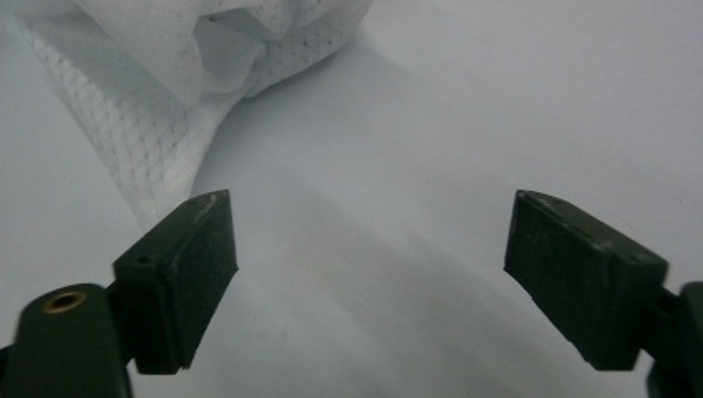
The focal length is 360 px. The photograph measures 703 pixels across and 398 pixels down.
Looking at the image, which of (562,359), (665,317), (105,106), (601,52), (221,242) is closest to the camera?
(665,317)

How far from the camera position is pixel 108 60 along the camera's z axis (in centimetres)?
15.4

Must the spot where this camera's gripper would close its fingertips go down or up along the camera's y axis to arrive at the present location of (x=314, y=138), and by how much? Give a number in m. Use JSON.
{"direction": "up", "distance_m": 0.034}

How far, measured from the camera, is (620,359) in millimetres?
65

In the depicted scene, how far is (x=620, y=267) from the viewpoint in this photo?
0.205 ft

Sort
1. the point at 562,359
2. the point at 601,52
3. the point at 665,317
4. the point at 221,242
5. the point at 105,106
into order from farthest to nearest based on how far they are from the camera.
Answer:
the point at 601,52, the point at 105,106, the point at 562,359, the point at 221,242, the point at 665,317

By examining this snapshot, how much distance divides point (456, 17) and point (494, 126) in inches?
3.08

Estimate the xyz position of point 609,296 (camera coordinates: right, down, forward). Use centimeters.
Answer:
(4.6, 1.7, 6.4)

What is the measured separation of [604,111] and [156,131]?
0.19m

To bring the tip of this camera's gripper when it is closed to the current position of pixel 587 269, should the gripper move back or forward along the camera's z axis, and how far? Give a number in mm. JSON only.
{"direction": "back", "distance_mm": 44}

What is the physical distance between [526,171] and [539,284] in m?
0.08

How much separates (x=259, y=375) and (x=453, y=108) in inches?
5.34

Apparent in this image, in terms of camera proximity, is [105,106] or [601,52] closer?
[105,106]

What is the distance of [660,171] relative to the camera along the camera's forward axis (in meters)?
0.14

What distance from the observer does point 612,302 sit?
0.06 metres

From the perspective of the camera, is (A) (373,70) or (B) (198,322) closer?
(B) (198,322)

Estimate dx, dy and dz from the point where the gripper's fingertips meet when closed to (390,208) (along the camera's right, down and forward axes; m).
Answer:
(0.007, -0.003, 0.032)

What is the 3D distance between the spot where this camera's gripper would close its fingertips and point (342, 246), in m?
0.03

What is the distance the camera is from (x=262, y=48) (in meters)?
0.15

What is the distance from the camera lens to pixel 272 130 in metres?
0.17

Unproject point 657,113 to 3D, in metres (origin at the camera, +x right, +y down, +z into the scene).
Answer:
(0.134, -0.037, 0.157)

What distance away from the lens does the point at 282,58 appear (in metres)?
0.16

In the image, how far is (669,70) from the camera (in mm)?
168

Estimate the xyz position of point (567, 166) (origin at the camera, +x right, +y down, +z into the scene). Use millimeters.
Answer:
(89, -13, 148)

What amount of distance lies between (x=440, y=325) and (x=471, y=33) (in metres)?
0.15

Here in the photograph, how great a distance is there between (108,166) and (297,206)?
0.08 m

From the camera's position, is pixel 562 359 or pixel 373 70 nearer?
pixel 562 359
